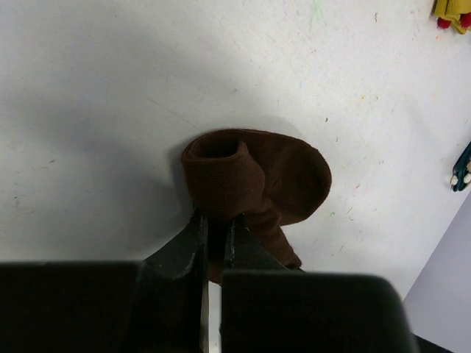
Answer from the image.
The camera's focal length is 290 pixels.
**Is the dark brown fabric sock @ column 268, row 176 left or right of the gripper, and by how much (m)?**
Should be 0.026 m right.

**Approach-axis distance from fingertips to the dark brown fabric sock @ column 268, row 176, please. In m, please.**
That'd be 0.026 m.

